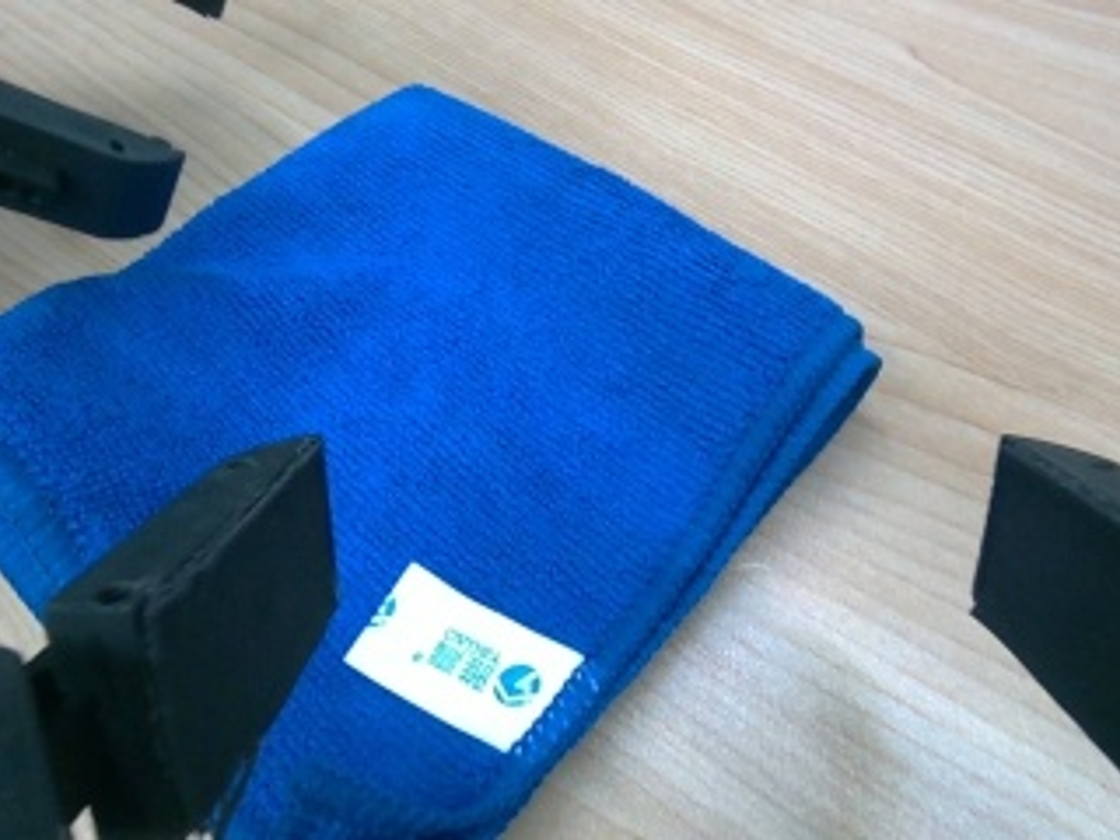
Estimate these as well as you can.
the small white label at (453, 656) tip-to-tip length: 3 centimeters.
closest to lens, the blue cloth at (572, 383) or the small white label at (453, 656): The small white label.
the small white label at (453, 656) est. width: 2 centimeters.
